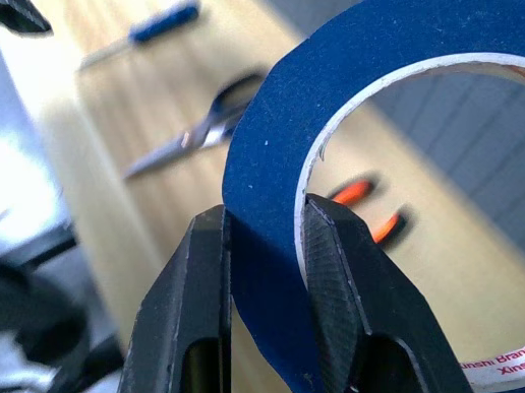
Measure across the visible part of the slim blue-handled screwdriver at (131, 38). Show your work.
Actual size ≈ 14.5 cm
Opposite edges: (81, 64), (198, 5)
Apparent size = √((198 - 81)² + (64 - 5)²) = 131 px
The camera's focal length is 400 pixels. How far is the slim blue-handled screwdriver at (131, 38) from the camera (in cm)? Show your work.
Depth = focal length · actual size / apparent size = 400 · 14.5 / 131 = 44.3 cm
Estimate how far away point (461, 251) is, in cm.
29.9
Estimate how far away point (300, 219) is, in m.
0.096
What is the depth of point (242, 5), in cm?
45.2
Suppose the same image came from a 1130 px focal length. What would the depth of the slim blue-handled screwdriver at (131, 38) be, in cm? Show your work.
Depth = focal length · actual size / apparent size = 1130 · 14.5 / 131 = 125.1 cm
